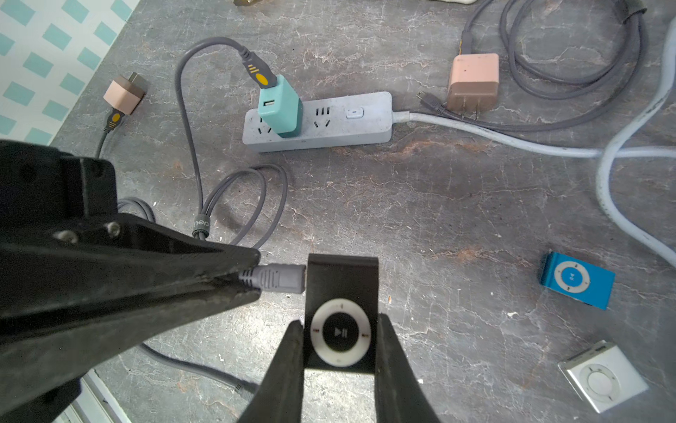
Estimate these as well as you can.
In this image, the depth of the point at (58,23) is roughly 44.2 cm.
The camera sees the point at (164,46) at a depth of 40.8 cm.
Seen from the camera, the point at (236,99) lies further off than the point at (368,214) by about 8.6 cm.
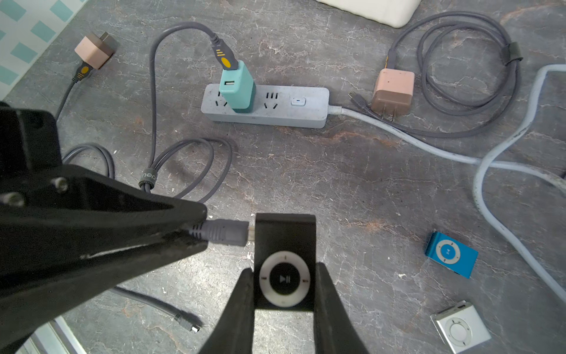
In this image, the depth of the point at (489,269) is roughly 20.8 cm.
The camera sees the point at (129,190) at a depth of 10.1 cm.
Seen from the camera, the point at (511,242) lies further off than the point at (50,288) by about 13.9 cm.
